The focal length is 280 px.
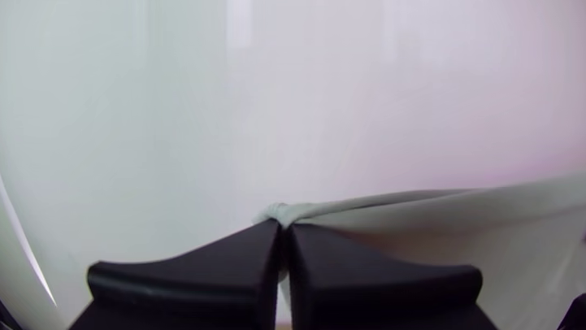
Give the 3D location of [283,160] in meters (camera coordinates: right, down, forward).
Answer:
(-0.015, -0.007, 0.427)

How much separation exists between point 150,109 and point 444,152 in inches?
19.29

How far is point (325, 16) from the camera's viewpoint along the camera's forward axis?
0.359 m

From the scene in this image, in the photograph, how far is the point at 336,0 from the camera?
13.81 inches

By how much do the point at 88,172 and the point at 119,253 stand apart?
0.179 meters

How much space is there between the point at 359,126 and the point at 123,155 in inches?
15.12

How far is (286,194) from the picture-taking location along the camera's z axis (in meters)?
0.447

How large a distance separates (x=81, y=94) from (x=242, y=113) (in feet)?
0.947

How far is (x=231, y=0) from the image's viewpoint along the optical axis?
1.120 feet

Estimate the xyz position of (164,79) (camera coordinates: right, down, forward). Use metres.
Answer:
(-0.190, -0.126, 0.372)

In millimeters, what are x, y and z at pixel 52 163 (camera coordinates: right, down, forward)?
(-470, 6, 401)

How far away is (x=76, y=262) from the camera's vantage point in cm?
48.6

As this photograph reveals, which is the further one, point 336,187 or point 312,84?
point 336,187

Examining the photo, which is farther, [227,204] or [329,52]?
[227,204]

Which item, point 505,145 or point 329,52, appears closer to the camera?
point 329,52

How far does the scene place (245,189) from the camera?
439 mm

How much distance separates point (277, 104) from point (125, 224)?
358 millimetres

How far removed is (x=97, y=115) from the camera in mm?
381

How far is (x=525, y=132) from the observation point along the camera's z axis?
17.52 inches

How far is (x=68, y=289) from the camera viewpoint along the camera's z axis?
52.4 centimetres

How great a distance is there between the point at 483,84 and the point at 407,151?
199 mm
